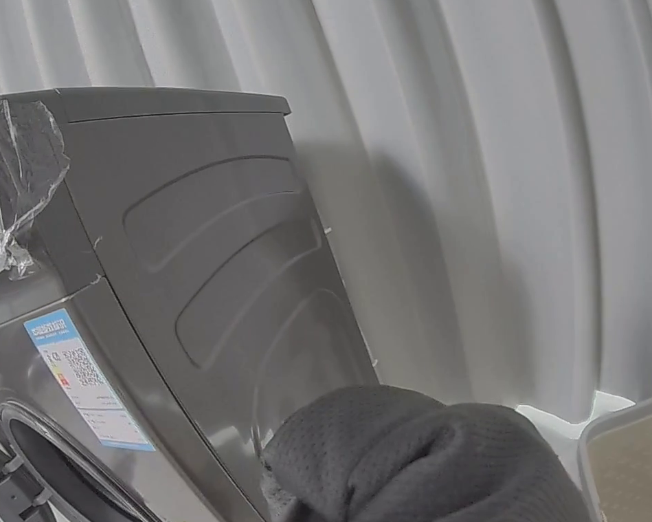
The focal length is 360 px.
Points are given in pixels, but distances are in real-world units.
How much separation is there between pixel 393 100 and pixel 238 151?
1.030 feet

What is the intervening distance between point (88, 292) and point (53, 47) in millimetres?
935

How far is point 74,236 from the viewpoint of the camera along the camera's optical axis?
188mm

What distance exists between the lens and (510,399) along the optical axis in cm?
73.7

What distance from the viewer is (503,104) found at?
0.542 metres

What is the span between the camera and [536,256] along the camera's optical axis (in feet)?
2.001

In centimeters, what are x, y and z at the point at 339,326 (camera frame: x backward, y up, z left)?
(-51.6, -9.5, -2.0)

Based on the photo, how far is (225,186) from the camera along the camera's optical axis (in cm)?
33.8

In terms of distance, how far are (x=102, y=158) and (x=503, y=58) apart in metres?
0.590

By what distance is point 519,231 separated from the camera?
0.620m

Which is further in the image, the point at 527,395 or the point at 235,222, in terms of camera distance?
the point at 527,395

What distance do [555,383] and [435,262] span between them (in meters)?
0.417

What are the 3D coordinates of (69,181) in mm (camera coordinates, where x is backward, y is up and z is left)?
(-188, 48, 155)

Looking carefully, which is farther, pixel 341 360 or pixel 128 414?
pixel 341 360

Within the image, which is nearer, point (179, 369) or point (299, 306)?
point (179, 369)

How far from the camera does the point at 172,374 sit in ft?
0.760

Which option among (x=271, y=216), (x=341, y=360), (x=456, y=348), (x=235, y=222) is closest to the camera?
(x=235, y=222)

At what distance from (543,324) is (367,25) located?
0.660m

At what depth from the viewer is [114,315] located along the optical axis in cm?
20.2

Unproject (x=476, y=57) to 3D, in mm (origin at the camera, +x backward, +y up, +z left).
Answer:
(-538, 356, -256)

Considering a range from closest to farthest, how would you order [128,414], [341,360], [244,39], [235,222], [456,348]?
[128,414], [235,222], [341,360], [244,39], [456,348]

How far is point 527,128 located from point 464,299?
1.074 feet

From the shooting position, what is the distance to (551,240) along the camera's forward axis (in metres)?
0.574
